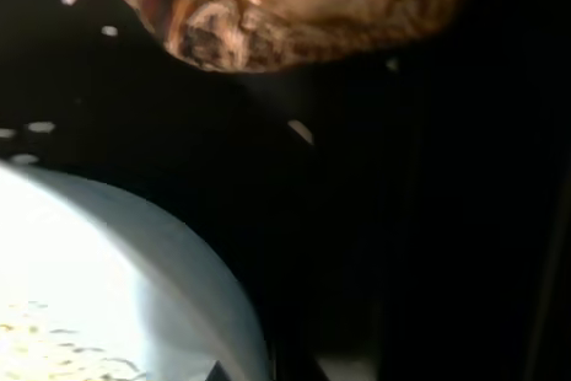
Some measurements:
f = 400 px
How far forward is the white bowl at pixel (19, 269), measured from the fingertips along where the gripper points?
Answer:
Projected onto the approach axis, the distance from the fingertips to the white bowl at pixel (19, 269) comes to 1.4cm.
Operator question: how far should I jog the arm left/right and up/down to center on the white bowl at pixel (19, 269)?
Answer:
The end effector points straight at the white bowl at pixel (19, 269) after shifting 6.3cm to the left and 1.3cm up.
